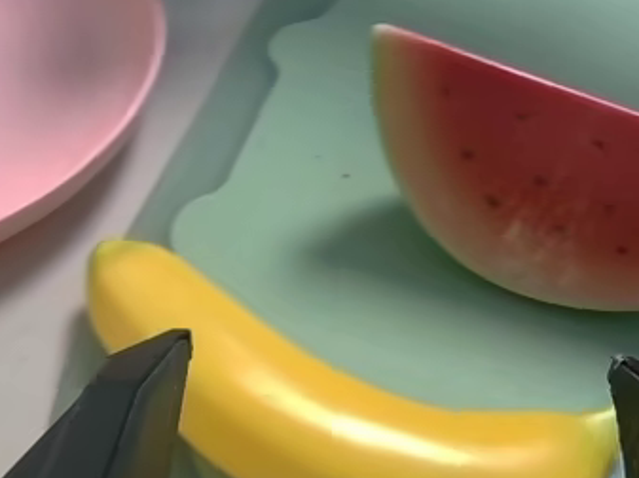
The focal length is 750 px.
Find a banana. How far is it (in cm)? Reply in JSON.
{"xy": [391, 471], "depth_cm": 16.9}
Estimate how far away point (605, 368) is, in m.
0.224
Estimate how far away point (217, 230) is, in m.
0.242
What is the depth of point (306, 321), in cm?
22.6
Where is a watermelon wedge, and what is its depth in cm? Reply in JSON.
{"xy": [577, 200], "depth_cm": 20.6}
